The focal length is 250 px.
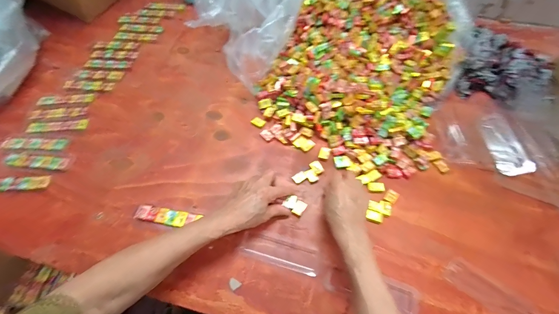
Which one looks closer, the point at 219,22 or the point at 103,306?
the point at 103,306

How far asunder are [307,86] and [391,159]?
229 mm

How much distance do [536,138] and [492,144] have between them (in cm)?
7.4

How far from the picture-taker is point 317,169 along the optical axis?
1.601 feet

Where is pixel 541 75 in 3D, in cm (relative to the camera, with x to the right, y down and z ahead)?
(58.1, -18.0, 55.8)

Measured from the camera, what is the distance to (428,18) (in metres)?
0.663

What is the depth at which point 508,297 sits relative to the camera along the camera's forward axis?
0.391 meters

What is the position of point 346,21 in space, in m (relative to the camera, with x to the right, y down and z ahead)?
(0.171, -0.348, 0.644)

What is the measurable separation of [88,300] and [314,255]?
307mm

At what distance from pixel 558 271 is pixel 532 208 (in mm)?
102

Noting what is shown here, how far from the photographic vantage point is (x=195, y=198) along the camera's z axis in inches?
18.26

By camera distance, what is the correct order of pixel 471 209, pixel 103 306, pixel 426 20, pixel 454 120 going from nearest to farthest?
pixel 103 306 → pixel 471 209 → pixel 454 120 → pixel 426 20

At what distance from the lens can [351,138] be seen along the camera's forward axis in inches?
20.27

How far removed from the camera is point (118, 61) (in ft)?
2.120

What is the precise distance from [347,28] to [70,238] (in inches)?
29.13

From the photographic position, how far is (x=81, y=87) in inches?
23.60

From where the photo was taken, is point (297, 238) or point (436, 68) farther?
point (436, 68)

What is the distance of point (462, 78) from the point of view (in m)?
0.590

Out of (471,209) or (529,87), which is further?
(529,87)

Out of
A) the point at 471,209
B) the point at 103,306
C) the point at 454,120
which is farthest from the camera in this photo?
the point at 454,120

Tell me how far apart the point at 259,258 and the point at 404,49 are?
614 millimetres

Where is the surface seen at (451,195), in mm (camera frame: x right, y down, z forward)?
(325, 73, 475)

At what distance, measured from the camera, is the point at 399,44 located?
2.114 feet
